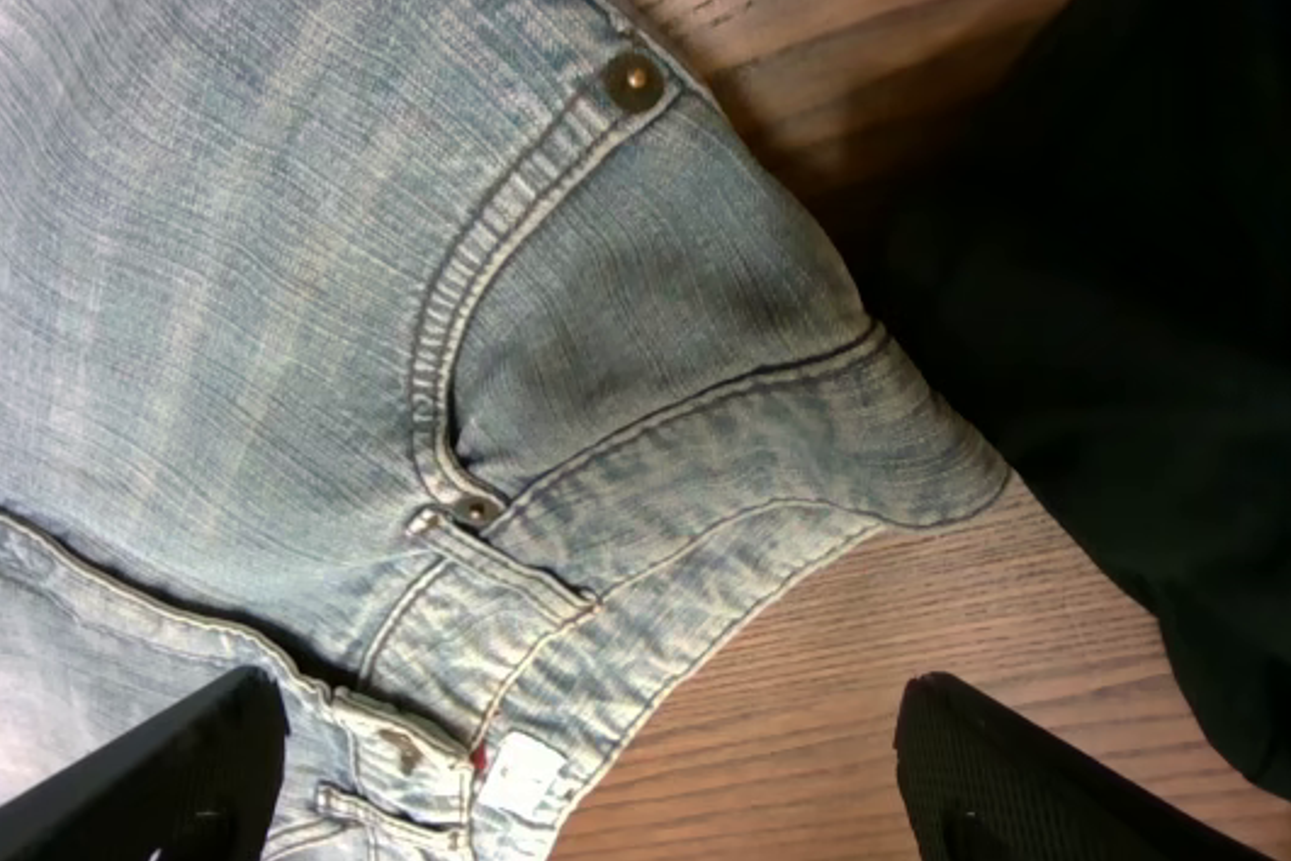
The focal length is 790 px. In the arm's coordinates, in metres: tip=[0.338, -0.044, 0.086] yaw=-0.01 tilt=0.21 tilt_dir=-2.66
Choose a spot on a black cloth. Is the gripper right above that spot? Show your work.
Black cloth: pixel (1117, 290)
Where the gripper would land: (663, 404)
Error right in the image ≈ 0.069 m
Error up in the image ≈ 0.036 m
Image right, in the arm's axes = (cos(yaw), sin(yaw)) = (cos(-0.01), sin(-0.01)) = (1.000, -0.010)
Image up, in the arm's axes = (-sin(yaw), cos(yaw)) = (0.010, 1.000)
Move = error right × image right + error up × image up = 0.069 × (1.000, -0.010) + 0.036 × (0.010, 1.000) = (0.069, 0.035) m
Target = tip + move = (0.338, -0.044) + (0.069, 0.035) = (0.407, -0.009) m
Length of the move = √(0.069² + 0.035²) = 0.077 m
Lined up (within 0.02 m)? 0.077 ≥ 0.02, so no
